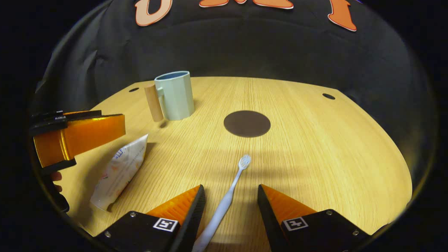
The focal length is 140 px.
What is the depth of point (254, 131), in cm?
23.0
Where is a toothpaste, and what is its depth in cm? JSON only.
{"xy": [118, 172], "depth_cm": 12.3}
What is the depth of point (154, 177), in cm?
15.6
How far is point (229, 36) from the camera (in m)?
0.396
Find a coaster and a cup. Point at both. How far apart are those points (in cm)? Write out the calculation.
Coaster: at (247, 123), depth ≈ 25.0 cm
Cup: at (175, 95), depth ≈ 23.2 cm
Offset in the image plane ≈ 14.4 cm
Depth offset = 25.0 - 23.2 = 1.8 cm
Total distance = √(offset in the image plane² + depth offset²) = √(14.4² + 1.8²) = 14.5 cm
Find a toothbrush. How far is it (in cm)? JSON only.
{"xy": [224, 204], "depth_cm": 12.4}
